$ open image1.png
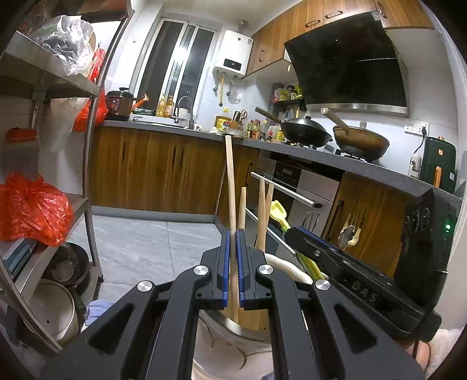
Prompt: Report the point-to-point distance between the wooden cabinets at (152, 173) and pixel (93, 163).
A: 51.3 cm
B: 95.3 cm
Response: A

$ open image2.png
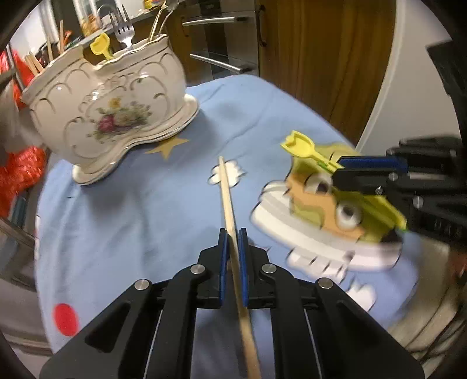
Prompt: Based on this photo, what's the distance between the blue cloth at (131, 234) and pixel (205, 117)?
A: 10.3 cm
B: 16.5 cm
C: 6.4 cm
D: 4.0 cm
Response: B

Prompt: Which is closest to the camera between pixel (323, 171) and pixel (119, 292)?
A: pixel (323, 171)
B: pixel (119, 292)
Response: B

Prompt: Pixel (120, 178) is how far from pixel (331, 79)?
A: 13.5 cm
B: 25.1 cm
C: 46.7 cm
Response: C

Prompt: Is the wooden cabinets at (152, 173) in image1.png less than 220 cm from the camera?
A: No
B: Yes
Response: B

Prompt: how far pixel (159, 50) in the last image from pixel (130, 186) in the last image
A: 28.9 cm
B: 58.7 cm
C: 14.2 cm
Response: C

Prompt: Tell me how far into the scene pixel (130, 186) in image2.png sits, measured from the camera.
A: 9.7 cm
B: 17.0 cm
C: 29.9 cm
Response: B

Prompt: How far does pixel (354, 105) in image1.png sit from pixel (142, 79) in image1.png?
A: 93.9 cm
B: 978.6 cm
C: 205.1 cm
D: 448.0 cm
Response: C

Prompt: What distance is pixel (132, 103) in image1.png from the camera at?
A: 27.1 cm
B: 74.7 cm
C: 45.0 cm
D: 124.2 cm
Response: D

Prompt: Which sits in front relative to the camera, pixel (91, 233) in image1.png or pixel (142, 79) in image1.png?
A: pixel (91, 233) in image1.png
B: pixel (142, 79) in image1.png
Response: A

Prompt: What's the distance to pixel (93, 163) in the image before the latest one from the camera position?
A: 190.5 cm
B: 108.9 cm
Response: B

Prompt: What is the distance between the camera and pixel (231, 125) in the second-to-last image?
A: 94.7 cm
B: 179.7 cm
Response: B

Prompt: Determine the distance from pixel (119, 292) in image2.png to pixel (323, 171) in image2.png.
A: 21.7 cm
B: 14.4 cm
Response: A

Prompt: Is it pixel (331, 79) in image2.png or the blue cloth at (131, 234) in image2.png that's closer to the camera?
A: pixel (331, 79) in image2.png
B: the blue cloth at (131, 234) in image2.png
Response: B

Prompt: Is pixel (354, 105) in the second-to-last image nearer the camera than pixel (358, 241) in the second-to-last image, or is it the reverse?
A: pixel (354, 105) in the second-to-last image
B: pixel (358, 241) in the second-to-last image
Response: B

